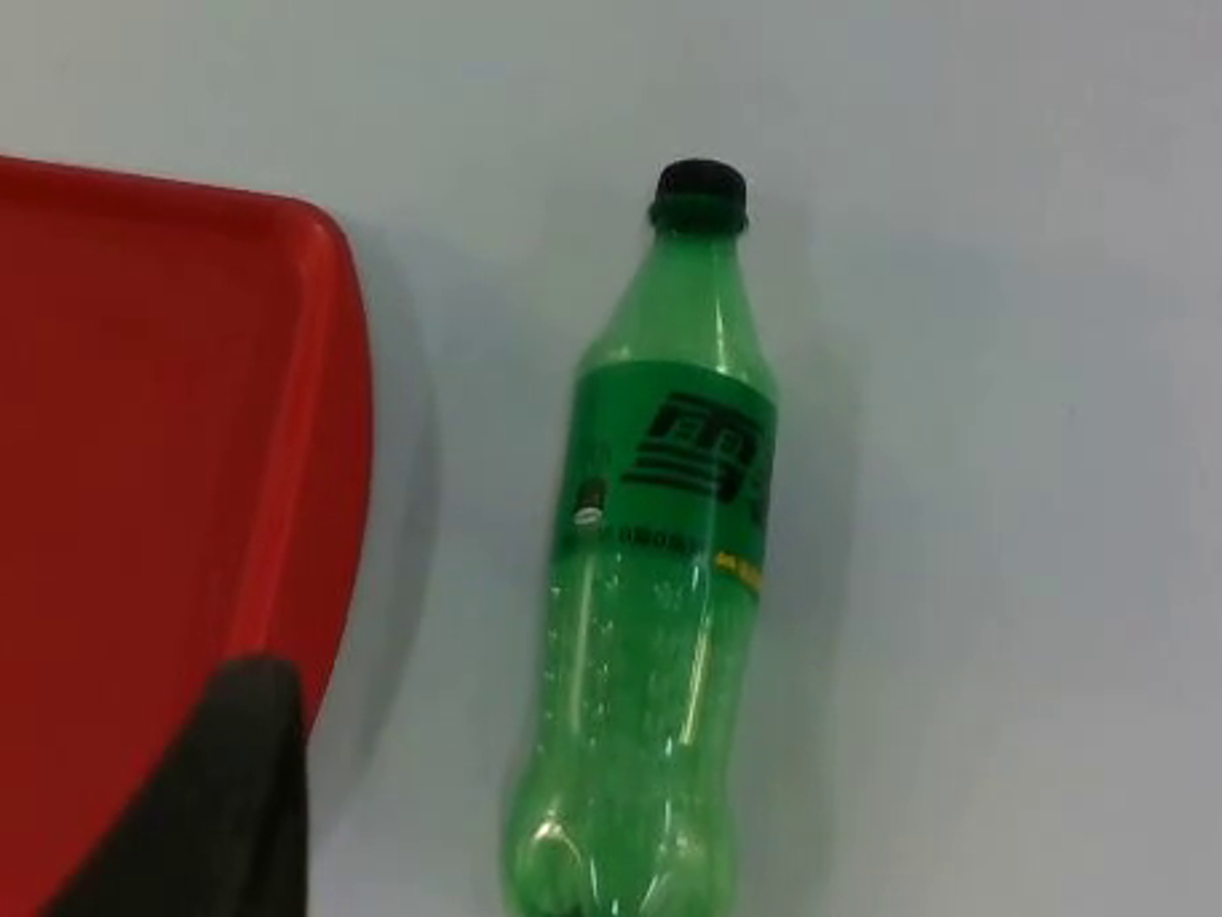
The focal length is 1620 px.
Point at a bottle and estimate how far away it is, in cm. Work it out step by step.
Position in the image: (619, 816)
Edge pixels: (555, 533), (762, 552)
Span in pixels = √((762 − 555)² + (552 − 533)²) = 208 px
True span ≈ 5.8 cm
Distance from the camera = focal length × true span ÷ span in pixels = 1620 × 5.8 ÷ 208 = 45.2 cm
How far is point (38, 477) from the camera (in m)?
0.524
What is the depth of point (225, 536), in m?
0.513
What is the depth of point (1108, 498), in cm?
51.2
